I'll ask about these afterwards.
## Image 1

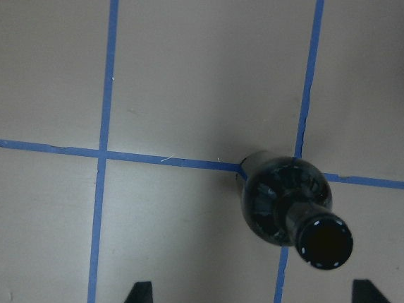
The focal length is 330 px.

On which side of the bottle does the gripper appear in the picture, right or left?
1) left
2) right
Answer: 1) left
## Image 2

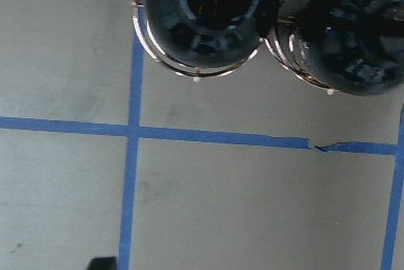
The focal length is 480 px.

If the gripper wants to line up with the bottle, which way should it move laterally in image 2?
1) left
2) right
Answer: 2) right
